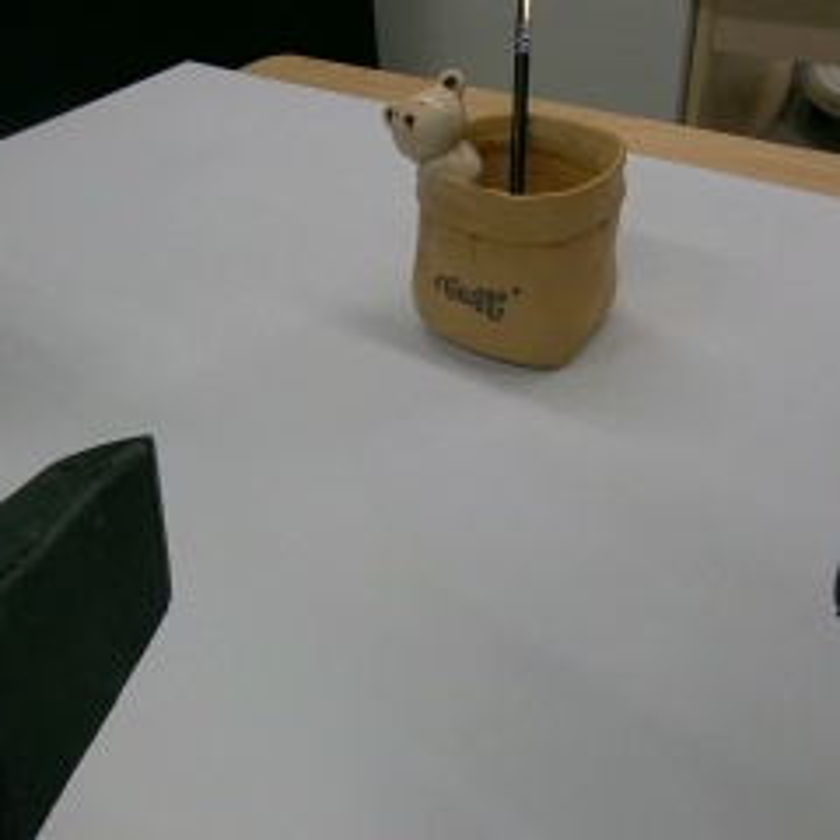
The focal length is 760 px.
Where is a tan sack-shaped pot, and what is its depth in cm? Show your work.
Position in the image: (512, 260)
Edges: (421, 229), (613, 248)
Size in pixels = sqrt((613 - 421)^2 + (248 - 229)^2) = 193 px
True size ≈ 7.3 cm
Distance from the camera = focal length * true size / size in pixels = 760 * 7.3 / 193 = 28.7 cm
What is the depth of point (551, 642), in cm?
21.8
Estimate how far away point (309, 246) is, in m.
0.40
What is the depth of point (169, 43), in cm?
129.2
